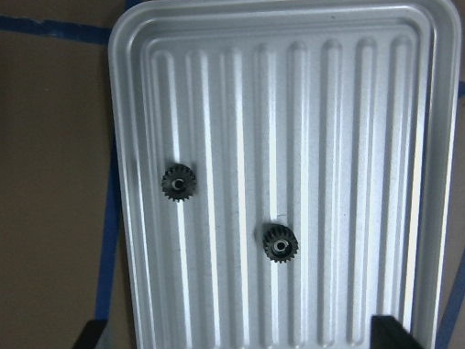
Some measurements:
Image vertical correction to aim the fingers at the tray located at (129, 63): up
end effector lateral offset to the tray (m; use signs: + is right): -0.058
fingertips to the bearing gear (m): 0.119
the tray along-axis offset from the jaw tips (m): 0.106
